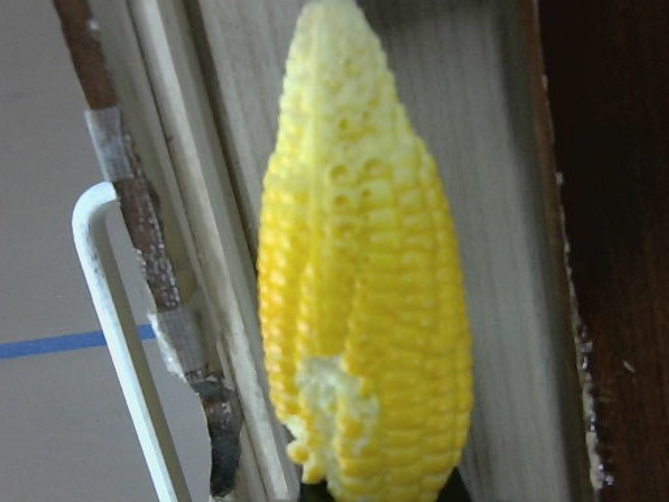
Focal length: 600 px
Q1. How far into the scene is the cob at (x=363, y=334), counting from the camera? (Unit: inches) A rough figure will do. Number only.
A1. 5

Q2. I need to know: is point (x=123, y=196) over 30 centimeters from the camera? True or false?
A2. False

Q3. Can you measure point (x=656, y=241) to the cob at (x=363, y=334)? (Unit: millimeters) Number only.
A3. 89

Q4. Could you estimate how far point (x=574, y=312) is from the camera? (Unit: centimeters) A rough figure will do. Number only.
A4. 16

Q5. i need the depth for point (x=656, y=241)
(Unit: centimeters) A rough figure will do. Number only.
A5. 16

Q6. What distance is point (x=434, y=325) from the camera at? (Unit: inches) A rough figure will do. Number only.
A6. 5

